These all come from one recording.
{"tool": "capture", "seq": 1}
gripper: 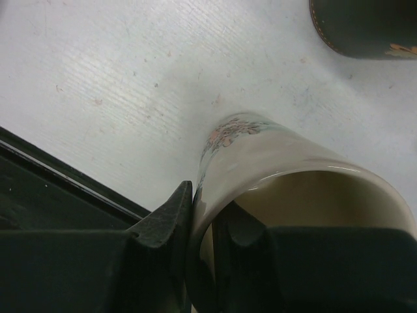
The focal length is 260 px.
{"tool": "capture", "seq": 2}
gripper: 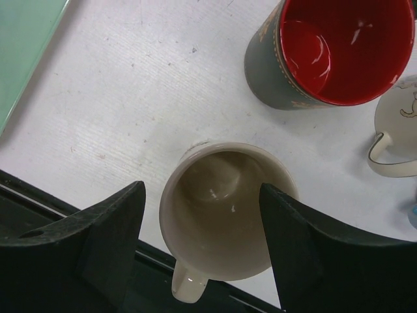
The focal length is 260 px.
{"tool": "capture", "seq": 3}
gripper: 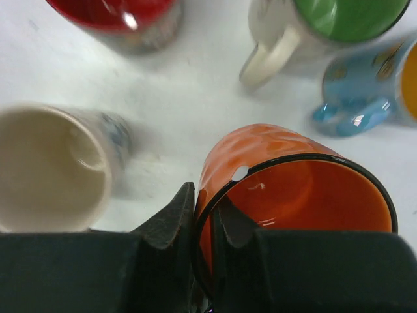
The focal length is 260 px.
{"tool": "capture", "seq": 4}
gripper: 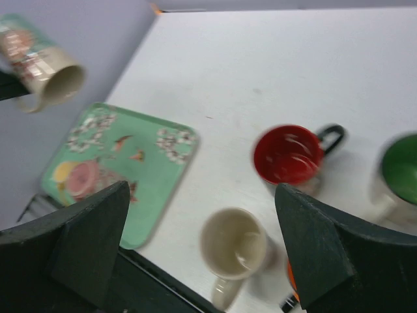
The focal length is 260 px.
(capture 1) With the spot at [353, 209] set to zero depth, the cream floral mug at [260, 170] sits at -31 mm.
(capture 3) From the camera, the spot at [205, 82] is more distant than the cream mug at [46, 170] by 67 mm.
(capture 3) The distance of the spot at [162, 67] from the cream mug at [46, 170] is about 157 mm.
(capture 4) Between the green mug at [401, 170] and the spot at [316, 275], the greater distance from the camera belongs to the green mug at [401, 170].
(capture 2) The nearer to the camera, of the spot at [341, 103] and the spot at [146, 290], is the spot at [341, 103].
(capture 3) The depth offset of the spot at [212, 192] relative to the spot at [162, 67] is -179 mm.
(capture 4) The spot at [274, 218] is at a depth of 462 mm.
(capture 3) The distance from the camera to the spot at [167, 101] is 293 mm.
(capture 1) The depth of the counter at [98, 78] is 208 mm.
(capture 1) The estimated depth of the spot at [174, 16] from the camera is 194 mm.
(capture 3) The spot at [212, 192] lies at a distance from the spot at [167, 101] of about 208 mm.
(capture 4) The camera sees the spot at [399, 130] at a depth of 439 mm.
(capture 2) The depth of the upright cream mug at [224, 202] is 282 mm.
